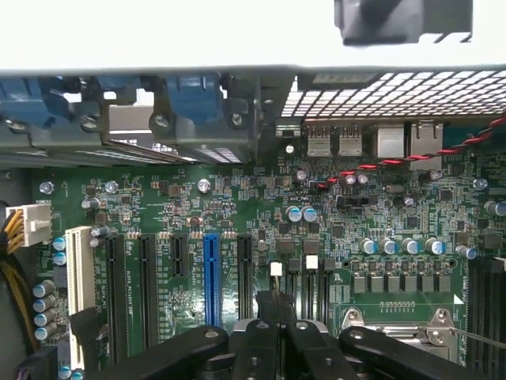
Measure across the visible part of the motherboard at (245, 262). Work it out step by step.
Real span: about 28.8 cm
Edge pixels: (38, 270), (485, 254)
Apparent span = sqrt((485 - 38)^2 + (270 - 254)^2) = 447 px
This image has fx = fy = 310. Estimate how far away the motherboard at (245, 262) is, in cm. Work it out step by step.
Distance from the camera = focal length * real span / apparent span = 310 * 28.8 / 447 = 20.0 cm
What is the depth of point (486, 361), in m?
0.20
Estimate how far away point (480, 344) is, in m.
0.20
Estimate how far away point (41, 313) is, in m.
0.20
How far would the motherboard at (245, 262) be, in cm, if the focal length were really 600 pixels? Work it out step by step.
Distance from the camera = focal length * real span / apparent span = 600 * 28.8 / 447 = 38.7 cm
